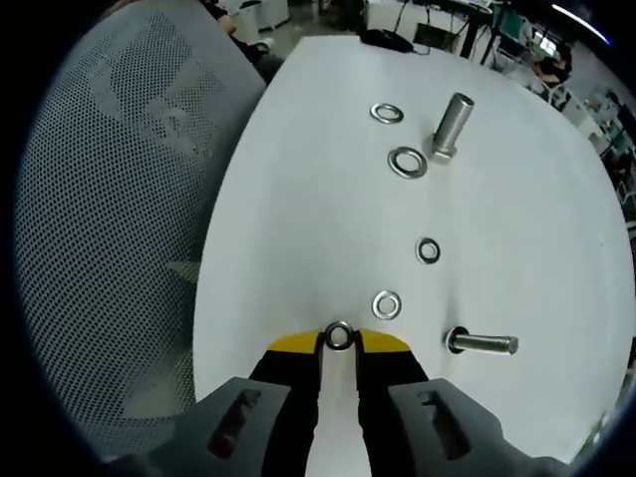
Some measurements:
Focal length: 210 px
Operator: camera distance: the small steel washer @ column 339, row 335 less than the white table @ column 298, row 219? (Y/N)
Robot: Y
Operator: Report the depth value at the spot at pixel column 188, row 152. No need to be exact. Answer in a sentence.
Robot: In camera coordinates, the spot at pixel column 188, row 152 has a depth of 17 centimeters.
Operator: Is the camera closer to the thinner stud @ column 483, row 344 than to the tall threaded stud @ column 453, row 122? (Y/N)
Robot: Y
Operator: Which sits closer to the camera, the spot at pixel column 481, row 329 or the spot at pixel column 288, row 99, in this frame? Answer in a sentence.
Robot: Between the spot at pixel column 481, row 329 and the spot at pixel column 288, row 99, the one closer to the camera is the spot at pixel column 481, row 329.
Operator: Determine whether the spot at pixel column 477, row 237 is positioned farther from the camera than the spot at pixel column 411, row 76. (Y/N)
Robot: N
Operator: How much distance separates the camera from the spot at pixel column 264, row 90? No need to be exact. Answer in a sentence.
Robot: The spot at pixel column 264, row 90 has a depth from the camera of 24 centimeters.
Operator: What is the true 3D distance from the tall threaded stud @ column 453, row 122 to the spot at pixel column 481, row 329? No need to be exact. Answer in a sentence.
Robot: As the crow flies, the tall threaded stud @ column 453, row 122 to the spot at pixel column 481, row 329 is 16 centimeters.
